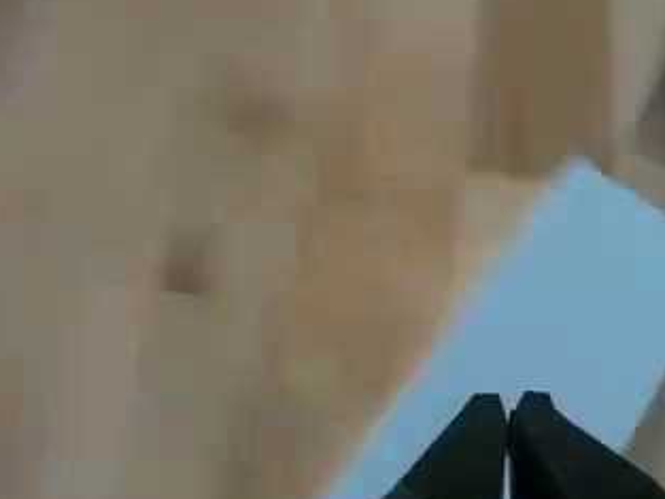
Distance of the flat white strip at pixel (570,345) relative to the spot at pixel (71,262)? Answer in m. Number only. 0.140
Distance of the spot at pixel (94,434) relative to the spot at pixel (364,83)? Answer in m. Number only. 0.130
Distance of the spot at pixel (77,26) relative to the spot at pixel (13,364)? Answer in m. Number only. 0.114
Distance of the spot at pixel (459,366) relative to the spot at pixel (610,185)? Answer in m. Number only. 0.073
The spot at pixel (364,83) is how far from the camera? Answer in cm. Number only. 22.5
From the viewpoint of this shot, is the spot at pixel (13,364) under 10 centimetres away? no
